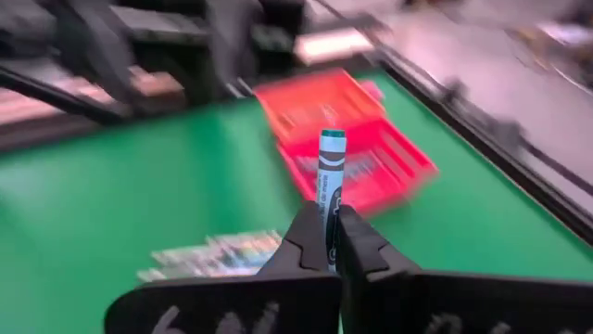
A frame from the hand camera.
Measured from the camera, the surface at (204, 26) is 19.2 centimetres away.
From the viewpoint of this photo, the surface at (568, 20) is 281.3 centimetres away.
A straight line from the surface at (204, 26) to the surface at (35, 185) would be 36.2 centimetres long.
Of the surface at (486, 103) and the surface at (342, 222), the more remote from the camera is the surface at (486, 103).
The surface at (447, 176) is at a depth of 41.3 centimetres.
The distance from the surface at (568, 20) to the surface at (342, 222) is 399.1 centimetres.
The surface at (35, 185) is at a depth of 38.5 centimetres.
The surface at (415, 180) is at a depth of 34.5 centimetres.
